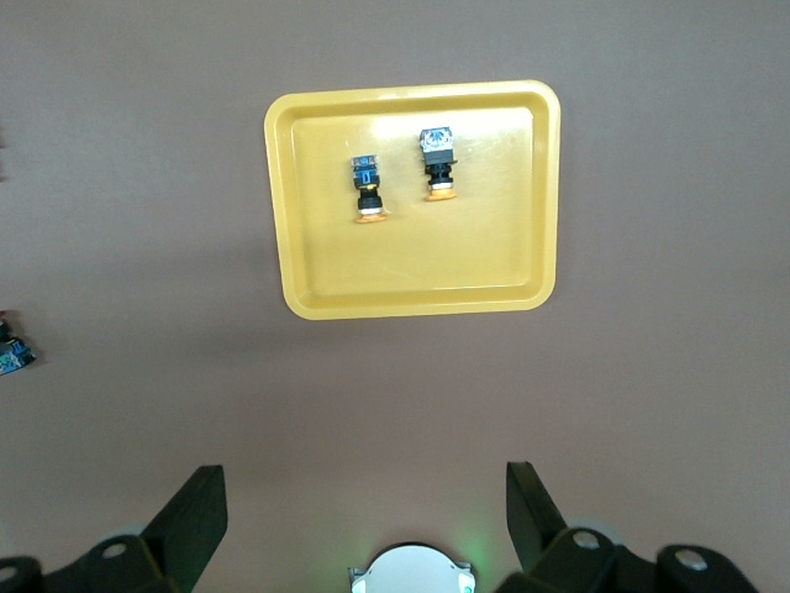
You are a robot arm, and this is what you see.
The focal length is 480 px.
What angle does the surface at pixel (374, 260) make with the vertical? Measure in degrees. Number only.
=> 89
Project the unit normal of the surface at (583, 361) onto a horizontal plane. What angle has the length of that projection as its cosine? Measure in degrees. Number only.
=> 90
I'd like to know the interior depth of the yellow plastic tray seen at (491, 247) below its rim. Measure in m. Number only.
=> 0.02
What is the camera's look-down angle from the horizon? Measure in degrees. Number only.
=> 75
